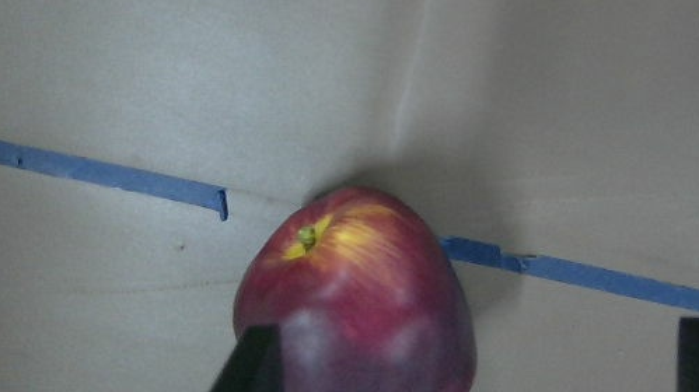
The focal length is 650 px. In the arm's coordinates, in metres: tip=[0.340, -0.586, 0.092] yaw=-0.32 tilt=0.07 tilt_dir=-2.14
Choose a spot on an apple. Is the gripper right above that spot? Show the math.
Apple: at (355, 279)
Going straight down, the gripper lands at: (462, 205)
Error right in the picture ≈ -0.035 m
Error up in the picture ≈ -0.004 m
Picture right, in the arm's axes = (cos(yaw), sin(yaw)) = (cos(-0.32), sin(-0.32)) = (0.949, -0.315)
Picture up, in the arm's axes = (-sin(yaw), cos(yaw)) = (0.315, 0.949)
Move = error right × picture right + error up × picture up = -0.035 × (0.949, -0.315) + (-0.004) × (0.315, 0.949) = (-0.034, 0.007) m
Goal = tip + move = (0.340, -0.586) + (-0.034, 0.007) = (0.306, -0.579) m
Length of the move = √((-0.034)² + 0.007²) = 0.035 m
Lined up (within 0.02 m)? 0.035 ≥ 0.02, so no
